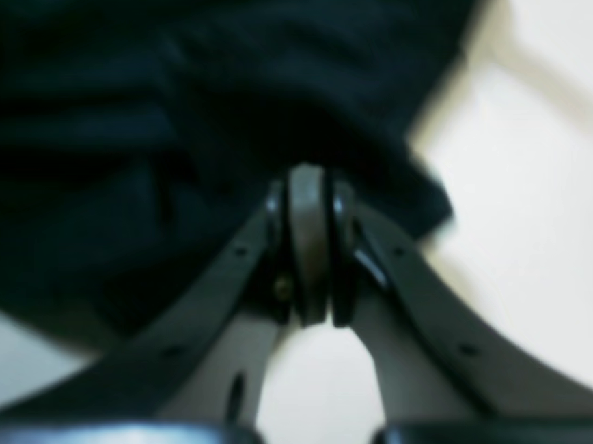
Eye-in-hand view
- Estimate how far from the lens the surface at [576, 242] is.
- 21.1 cm
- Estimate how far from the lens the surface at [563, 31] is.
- 22.9 cm
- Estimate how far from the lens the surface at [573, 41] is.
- 22.7 cm
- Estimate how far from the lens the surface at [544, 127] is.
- 22.2 cm
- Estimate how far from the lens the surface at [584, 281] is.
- 20.8 cm
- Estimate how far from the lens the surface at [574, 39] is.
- 22.7 cm
